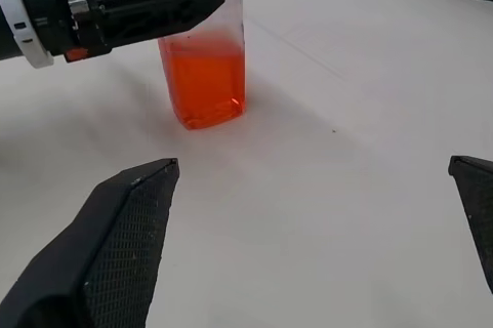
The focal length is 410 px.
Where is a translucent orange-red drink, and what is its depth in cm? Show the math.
Position in the image: (205, 60)
Opposite edges: (168, 85), (244, 72)
Size in the image = sqrt((244 - 168)^2 + (85 - 72)^2) = 77 px
Physical size: about 5.5 cm
Distance from the camera = focal length * physical size / size in the image = 410 * 5.5 / 77 = 29.3 cm
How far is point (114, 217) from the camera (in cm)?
6.9
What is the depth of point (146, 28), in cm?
22.8
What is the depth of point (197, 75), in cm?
28.2
